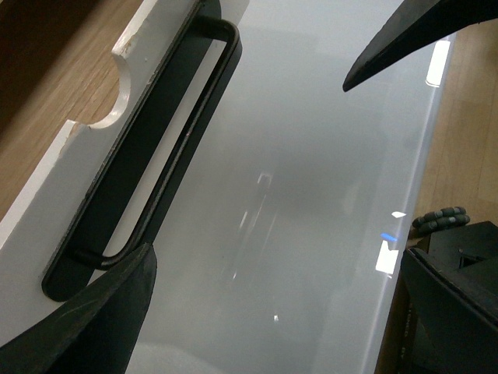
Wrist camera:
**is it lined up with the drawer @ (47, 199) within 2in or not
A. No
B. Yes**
A

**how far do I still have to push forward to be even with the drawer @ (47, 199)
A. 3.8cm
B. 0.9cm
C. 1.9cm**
A

